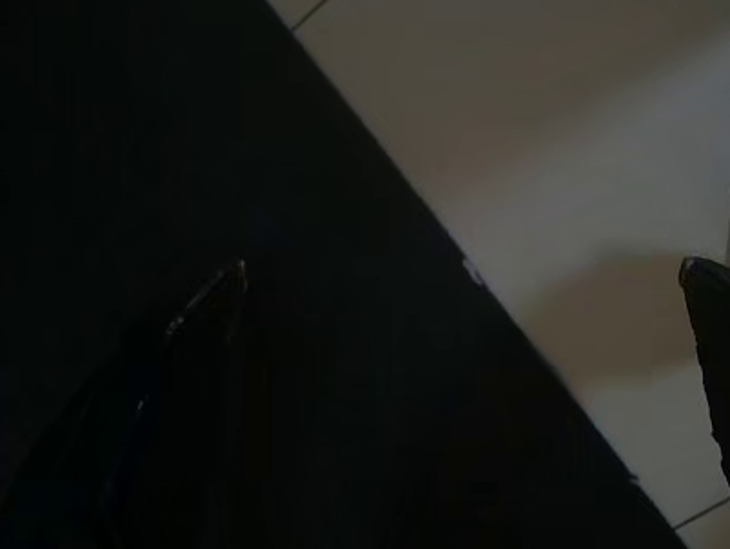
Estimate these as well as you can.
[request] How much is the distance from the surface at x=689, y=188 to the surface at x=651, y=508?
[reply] approx. 29.3 cm
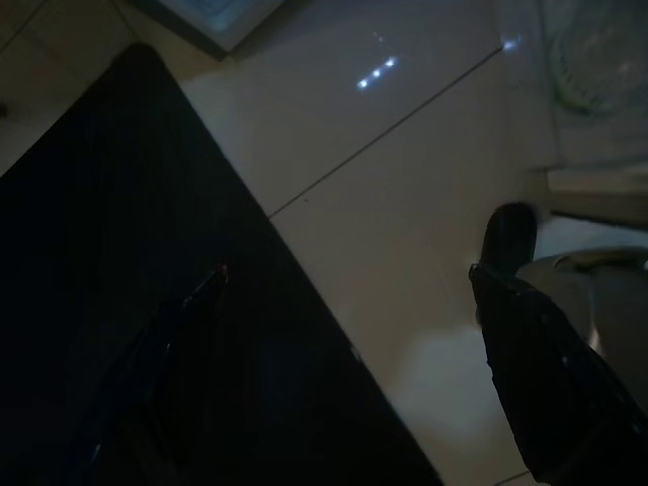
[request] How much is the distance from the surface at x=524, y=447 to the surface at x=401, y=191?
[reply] approx. 55.8 cm
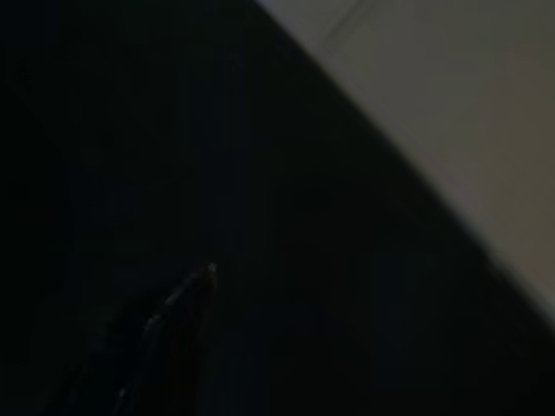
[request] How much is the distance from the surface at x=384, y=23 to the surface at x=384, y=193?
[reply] approx. 16.2 cm
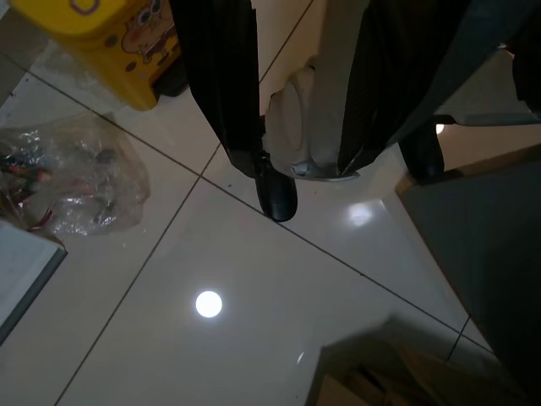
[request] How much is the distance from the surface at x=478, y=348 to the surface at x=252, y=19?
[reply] approx. 79.8 cm
